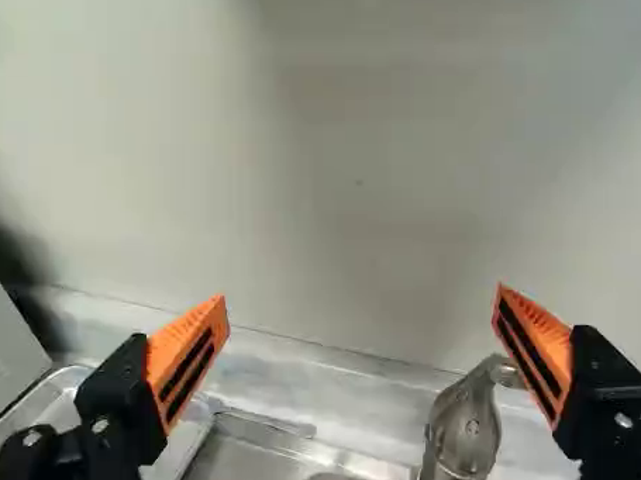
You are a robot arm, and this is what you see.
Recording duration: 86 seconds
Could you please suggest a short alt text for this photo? Orange-tipped gripper over a metal sink area
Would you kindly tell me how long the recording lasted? 86 seconds
Can you tell how far the faucet @ (462, 437) is from the camera? Roughly is fine. Say it as you would aloud. twenty-one centimetres
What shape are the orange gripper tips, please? Pointed wedges, roughly triangular
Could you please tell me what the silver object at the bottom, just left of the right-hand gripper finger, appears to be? A metal faucet
distance from camera to the spot at (328, 279)? Roughly is fine. Say it as you would aloud. thirty-three centimetres
Need the farther of the spot at (33, 476) and the spot at (93, 138) from the camera. the spot at (93, 138)
